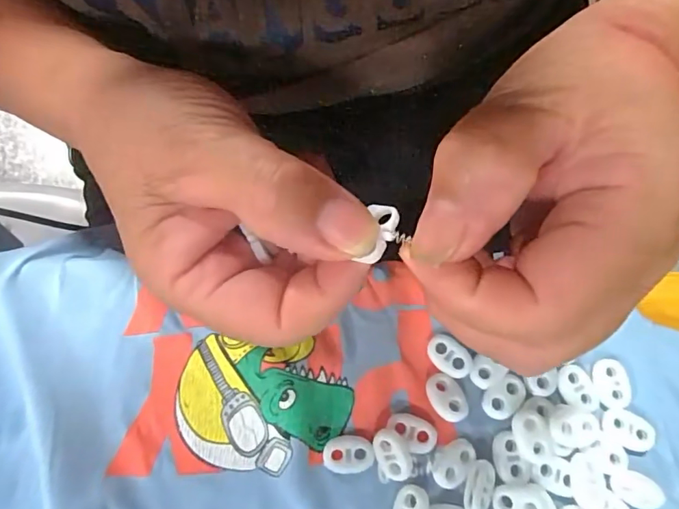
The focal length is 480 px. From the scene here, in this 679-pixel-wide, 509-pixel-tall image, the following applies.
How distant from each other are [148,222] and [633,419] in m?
0.221

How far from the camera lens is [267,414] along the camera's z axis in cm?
21.4

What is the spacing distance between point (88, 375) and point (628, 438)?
0.246 metres

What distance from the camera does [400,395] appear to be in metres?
0.223

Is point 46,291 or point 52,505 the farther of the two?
point 46,291

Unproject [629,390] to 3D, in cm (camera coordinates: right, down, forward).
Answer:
(13.3, 6.3, 22.2)

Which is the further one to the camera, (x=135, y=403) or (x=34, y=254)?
(x=34, y=254)

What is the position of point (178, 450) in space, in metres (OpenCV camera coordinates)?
(-0.072, 0.087, 0.213)

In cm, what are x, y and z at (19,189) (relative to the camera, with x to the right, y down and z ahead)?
(-35.3, -7.2, 52.4)

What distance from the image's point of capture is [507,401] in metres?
0.218

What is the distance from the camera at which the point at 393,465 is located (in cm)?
20.7

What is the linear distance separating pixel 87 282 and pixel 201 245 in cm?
13.2

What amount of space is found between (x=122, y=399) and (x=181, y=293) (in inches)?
4.40

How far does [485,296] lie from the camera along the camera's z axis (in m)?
0.116

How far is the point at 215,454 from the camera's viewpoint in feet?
0.699

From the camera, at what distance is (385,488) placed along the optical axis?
210mm

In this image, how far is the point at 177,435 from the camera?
0.706ft

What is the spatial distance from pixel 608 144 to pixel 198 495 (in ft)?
0.670

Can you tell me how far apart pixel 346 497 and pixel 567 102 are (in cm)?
17.6

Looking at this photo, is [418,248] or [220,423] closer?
[418,248]

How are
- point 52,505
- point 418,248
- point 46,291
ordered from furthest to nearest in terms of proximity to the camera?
point 46,291, point 52,505, point 418,248

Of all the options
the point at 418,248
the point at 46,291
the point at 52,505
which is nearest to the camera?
the point at 418,248

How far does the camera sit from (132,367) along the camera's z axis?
22.3 centimetres
